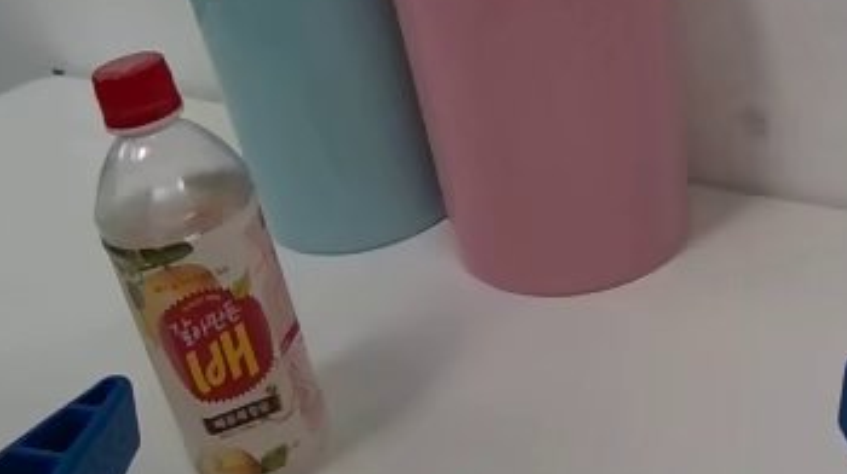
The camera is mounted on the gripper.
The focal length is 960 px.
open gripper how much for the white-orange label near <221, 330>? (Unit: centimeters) 6.5 centimeters
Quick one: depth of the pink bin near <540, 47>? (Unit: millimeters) 476 millimeters
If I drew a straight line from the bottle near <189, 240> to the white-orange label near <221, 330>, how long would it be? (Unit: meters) 0.046 meters
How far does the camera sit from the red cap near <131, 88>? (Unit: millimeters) 377 millimeters
